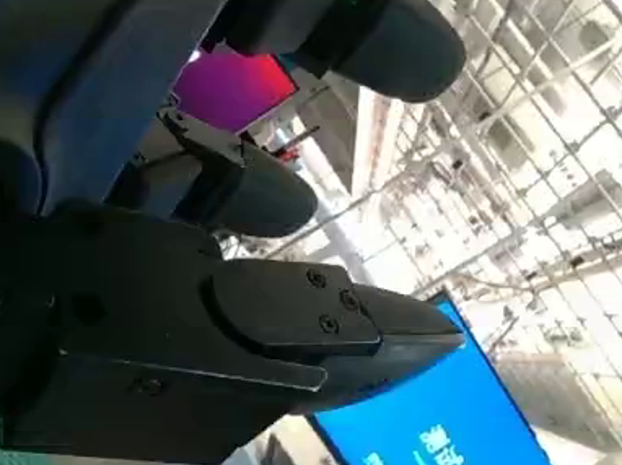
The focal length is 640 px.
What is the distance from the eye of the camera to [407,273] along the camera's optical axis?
4839 mm

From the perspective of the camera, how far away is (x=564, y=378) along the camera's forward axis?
4919 mm

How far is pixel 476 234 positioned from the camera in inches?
193.32

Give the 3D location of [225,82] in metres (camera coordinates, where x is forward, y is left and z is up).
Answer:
(1.499, 0.201, 0.349)

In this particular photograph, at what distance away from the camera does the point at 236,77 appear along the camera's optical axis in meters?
1.503

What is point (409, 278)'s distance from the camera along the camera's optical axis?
190.44 inches

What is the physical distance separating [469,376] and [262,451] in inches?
16.00

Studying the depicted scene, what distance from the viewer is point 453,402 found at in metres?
1.192

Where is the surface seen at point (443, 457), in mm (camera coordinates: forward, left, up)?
(1173, -239, -411)

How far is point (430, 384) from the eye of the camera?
1.190 meters

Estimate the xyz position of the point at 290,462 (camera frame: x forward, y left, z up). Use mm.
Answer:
(1188, 38, -437)

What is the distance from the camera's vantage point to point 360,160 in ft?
15.655

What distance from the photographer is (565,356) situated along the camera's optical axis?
16.124ft
